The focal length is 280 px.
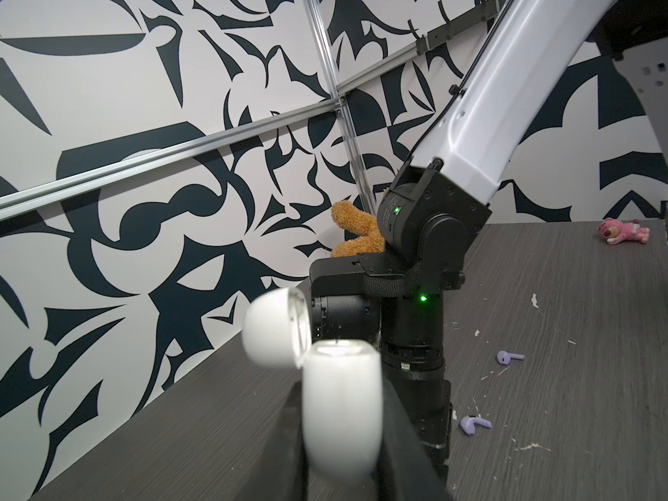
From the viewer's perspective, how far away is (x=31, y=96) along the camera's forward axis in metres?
0.471

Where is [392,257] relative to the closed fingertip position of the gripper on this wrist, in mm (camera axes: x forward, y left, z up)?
(148, -50, 42)

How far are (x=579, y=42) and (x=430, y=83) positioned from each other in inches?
23.97

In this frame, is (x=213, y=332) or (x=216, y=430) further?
(x=213, y=332)

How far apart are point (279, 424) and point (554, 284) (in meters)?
0.544

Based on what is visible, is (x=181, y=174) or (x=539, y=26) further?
(x=181, y=174)

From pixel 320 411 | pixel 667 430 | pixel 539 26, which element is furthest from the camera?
pixel 667 430

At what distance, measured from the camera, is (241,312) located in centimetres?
74.1

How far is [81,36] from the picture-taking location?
19.89 inches

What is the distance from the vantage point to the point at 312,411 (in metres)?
0.066

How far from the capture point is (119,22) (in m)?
0.539

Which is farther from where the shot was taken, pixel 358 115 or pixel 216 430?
pixel 358 115

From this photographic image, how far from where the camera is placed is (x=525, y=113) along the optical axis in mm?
199

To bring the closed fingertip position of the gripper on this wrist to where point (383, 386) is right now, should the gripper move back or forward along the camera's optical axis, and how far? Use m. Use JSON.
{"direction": "back", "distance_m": 0.021}

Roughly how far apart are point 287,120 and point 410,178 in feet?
2.136

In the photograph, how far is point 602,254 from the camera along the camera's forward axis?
1.566 ft

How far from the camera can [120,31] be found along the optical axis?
54.1cm

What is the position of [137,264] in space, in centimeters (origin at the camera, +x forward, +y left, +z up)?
(58.9, 40.5, -2.6)

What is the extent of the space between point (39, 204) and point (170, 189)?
0.204 m

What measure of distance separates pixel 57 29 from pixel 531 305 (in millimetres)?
910

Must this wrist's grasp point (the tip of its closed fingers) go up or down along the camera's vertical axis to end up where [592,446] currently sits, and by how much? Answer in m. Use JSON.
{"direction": "down", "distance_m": 0.128}

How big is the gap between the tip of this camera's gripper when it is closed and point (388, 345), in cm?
15.9

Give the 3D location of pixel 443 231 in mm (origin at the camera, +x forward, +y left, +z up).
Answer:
(196, -77, 13)

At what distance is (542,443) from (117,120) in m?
0.807

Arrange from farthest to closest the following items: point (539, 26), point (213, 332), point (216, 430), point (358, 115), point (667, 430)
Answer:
point (358, 115), point (213, 332), point (216, 430), point (667, 430), point (539, 26)

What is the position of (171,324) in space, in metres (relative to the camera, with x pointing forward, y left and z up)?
(0.635, 0.359, -0.152)

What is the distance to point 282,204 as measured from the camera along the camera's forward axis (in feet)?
2.678
